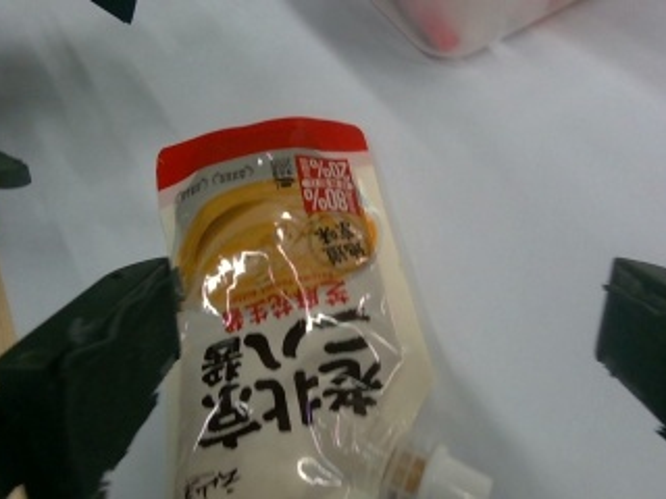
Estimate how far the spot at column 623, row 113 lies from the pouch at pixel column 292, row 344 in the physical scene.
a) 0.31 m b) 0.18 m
b) 0.18 m
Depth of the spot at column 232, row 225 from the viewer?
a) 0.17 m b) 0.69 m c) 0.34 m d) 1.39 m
a) 0.17 m
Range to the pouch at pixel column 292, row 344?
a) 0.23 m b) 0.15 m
b) 0.15 m
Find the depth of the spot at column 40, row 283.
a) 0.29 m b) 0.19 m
b) 0.19 m
